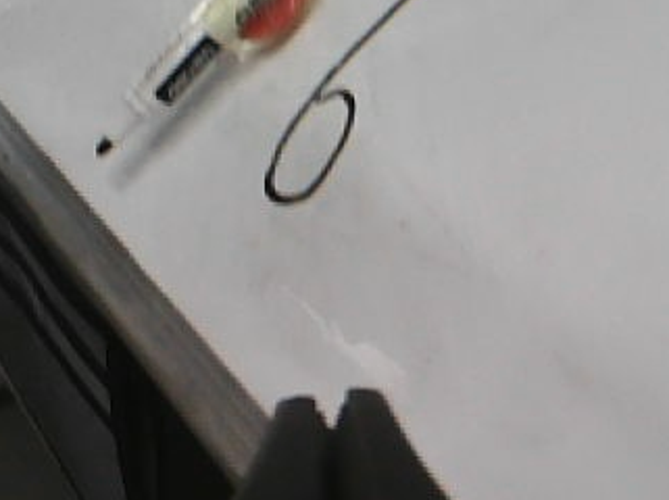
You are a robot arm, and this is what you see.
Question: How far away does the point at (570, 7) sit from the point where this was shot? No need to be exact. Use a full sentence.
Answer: The photo places the point at (570, 7) at a depth of 30 centimeters.

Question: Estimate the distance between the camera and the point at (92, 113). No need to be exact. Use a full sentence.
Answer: The point at (92, 113) lies at roughly 40 centimeters from the camera.

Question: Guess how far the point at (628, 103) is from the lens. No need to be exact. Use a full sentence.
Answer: From where the picture was taken, the point at (628, 103) is about 28 centimeters away.

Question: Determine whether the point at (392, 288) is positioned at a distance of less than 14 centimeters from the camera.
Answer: no

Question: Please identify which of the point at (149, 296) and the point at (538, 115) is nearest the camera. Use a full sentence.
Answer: Between the point at (149, 296) and the point at (538, 115), the one closer to the camera is the point at (538, 115).

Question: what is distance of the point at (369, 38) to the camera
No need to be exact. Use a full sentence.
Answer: The distance between the lens and the point at (369, 38) is 33 centimeters.

